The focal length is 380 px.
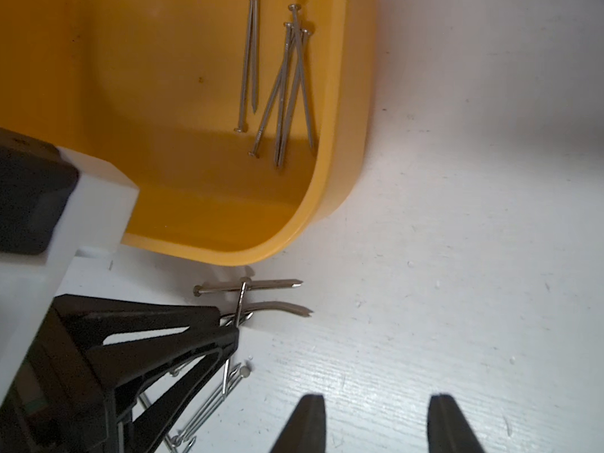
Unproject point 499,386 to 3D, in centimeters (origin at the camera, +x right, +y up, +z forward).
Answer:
(9.7, -7.4, 17.7)

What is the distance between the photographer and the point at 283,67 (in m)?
0.212

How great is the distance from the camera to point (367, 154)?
0.198 m

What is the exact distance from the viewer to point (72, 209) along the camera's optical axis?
0.133 metres

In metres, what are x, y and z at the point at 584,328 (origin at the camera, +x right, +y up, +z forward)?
(0.129, -0.044, 0.155)

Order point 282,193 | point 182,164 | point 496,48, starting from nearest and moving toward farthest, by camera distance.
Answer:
point 496,48, point 282,193, point 182,164

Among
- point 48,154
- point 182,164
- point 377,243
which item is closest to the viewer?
point 48,154

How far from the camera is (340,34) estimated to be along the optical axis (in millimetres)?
134

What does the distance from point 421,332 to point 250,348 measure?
0.354 feet

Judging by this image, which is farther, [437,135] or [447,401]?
[437,135]

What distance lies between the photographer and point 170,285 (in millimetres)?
275

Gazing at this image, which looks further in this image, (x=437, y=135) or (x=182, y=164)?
(x=182, y=164)

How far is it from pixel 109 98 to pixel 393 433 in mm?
270

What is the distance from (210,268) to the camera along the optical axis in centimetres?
25.7

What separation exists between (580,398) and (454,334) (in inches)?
2.41

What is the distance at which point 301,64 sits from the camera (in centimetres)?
20.7

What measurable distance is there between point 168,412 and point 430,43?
20.6cm

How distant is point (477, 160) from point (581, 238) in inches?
2.25

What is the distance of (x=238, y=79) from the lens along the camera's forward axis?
0.231 m

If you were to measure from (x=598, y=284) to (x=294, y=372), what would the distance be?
0.168 m

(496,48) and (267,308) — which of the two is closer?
(496,48)

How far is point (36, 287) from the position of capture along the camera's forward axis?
136mm

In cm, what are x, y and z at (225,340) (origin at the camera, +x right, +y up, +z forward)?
(-3.7, -5.5, 21.4)
